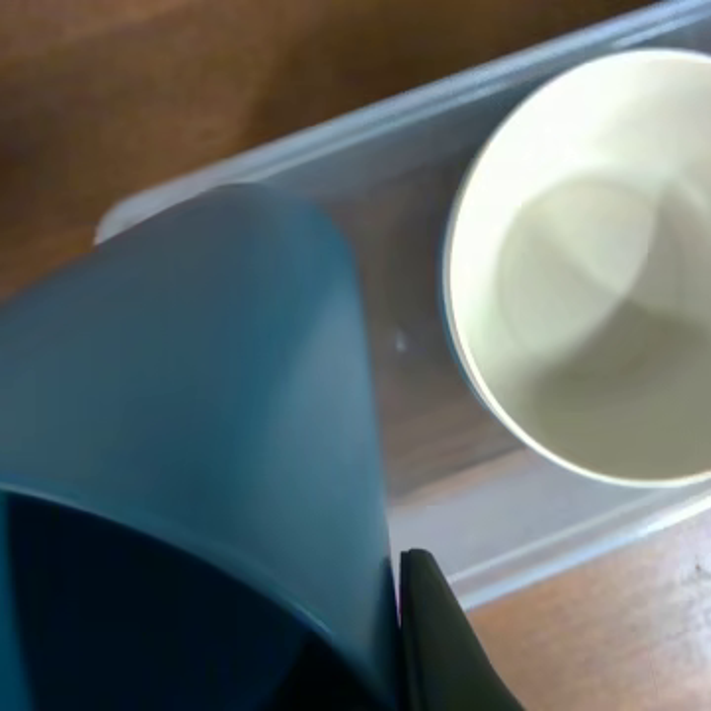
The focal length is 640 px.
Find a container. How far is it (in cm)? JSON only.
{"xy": [516, 520], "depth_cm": 35.0}
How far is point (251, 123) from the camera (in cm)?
31.8
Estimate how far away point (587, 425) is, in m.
0.293
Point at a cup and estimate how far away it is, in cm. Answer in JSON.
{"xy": [652, 267], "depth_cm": 31.5}
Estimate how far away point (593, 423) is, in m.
0.292
